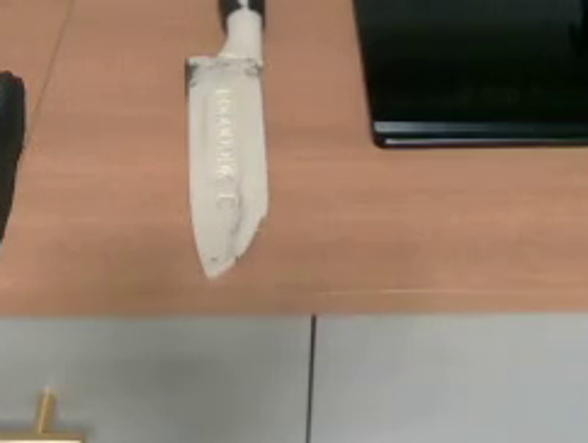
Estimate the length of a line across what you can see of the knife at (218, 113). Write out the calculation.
Real span ~ 4.2 cm
Edge pixels: (188, 114), (264, 112)
Span in the image = sqrt((264 - 188)**2 + (114 - 112)**2) = 76 px
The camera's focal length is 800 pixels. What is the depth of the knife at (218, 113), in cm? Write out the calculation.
Depth = focal length * real span / span in the image = 800 * 4.2 / 76 = 44.2 cm
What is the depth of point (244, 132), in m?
0.433
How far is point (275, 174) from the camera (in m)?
0.430
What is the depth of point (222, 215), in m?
0.400
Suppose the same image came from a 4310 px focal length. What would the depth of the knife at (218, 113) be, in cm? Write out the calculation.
Depth = focal length * real span / span in the image = 4310 * 4.2 / 76 = 238.2 cm
